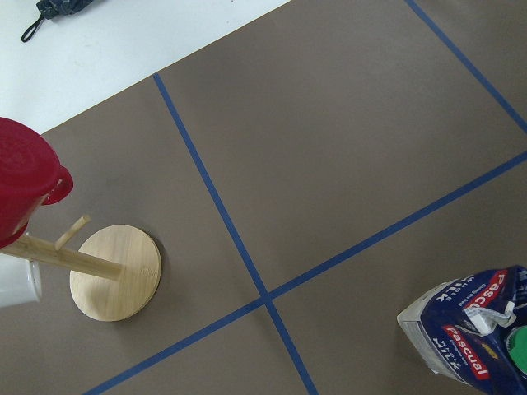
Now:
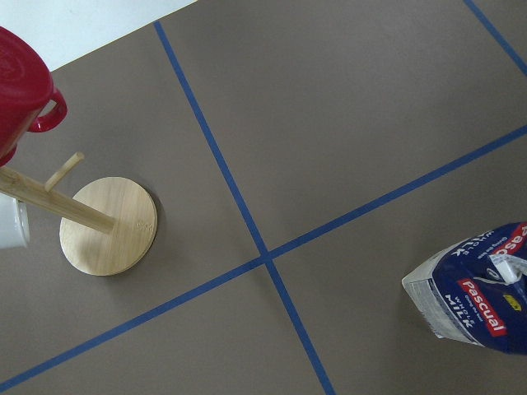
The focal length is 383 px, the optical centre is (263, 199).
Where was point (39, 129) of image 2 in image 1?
[49, 201]
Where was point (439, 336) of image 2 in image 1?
[434, 372]
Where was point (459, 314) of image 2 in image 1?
[447, 357]
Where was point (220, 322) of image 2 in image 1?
[224, 363]
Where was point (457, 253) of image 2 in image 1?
[441, 299]
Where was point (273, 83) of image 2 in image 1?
[267, 128]
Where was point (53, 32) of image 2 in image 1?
[60, 83]
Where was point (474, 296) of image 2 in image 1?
[458, 341]
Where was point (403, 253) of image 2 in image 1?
[397, 290]
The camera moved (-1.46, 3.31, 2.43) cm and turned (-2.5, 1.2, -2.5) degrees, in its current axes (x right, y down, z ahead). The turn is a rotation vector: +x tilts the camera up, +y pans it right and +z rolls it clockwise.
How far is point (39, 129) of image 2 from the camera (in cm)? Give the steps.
In image 1: (49, 201)
Lens distortion: small
Without the rotation = (49, 201) rotated by (2.5, -1.2, 2.5) degrees = (39, 175)
Disparity in y = 175 − 129 = 46 px
Pixels from centre = 175 − 199 = -24 px
Depth = (focal length × move down − pixels from centre × move ahead) ÷ disparity = (383 × 3.31 − (-24) × 2.43) ÷ 46 = (1267.73 − (-58.32)) ÷ 46 = 1326.05 ÷ 46 = 28.8 cm
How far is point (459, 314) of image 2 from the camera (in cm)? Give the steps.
In image 1: (447, 357)
Lens distortion: small
Without the rotation = (447, 357) rotated by (2.5, -1.2, 2.5) degrees = (428, 344)
Disparity in x = 428 − 459 = -31 px
Pixels from centre = 428 − 263 = 165 px
Depth = (focal length × move right − pixels from centre × move ahead) ÷ disparity = (383 × (-1.46) − 165 × 2.43) ÷ (-31) = (-559.18 − 400.95) ÷ (-31) = -960.13 ÷ (-31) = 31.0 cm
